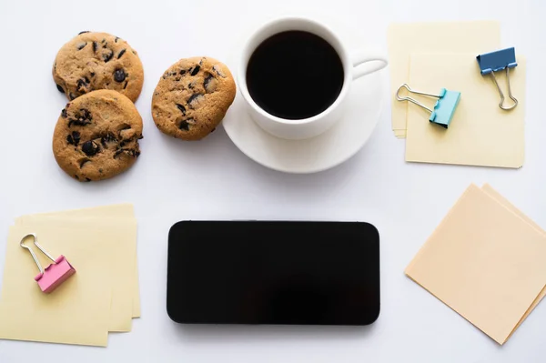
**Depth estimate for the smartphone, please.**
53.6 centimeters

**For the log: distance between the white coffee cup near (334, 108) and the smartphone near (272, 272)?**
12.7 centimeters

**Please report the distance between the lens and the blue binder clip near (439, 105).**
54.5 centimeters

